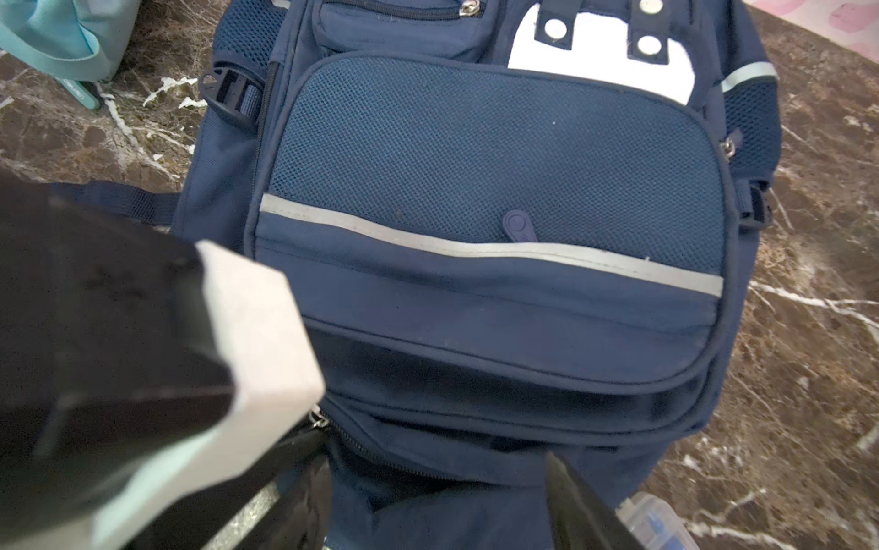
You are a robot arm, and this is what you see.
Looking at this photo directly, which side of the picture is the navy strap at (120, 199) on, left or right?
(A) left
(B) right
A
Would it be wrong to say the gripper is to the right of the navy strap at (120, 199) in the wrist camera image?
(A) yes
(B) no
B
